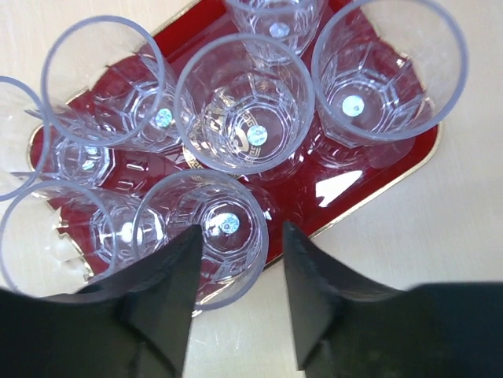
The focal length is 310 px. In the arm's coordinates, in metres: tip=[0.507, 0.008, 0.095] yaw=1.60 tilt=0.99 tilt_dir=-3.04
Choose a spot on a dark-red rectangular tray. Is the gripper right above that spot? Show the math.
Dark-red rectangular tray: pixel (377, 177)
Spot straight below the gripper: (255, 229)
Gap right in the image ≈ 0.077 m
Gap up in the image ≈ 0.032 m
Image right, in the arm's axes = (cos(yaw), sin(yaw)) = (cos(1.60), sin(1.60)) = (-0.029, 1.000)
Image up, in the arm's axes = (-sin(yaw), cos(yaw)) = (-1.000, -0.029)
Move = gap right · image right + gap up · image up = 0.077 · (-0.029, 1.000) + 0.032 · (-1.000, -0.029) = (-0.034, 0.076) m
New position = tip + move = (0.507, 0.008) + (-0.034, 0.076) = (0.473, 0.084) m
Length of the move = √((-0.034)² + 0.076²) = 0.083 m
Lined up (within 0.02 m)? 0.083 ≥ 0.02, so no
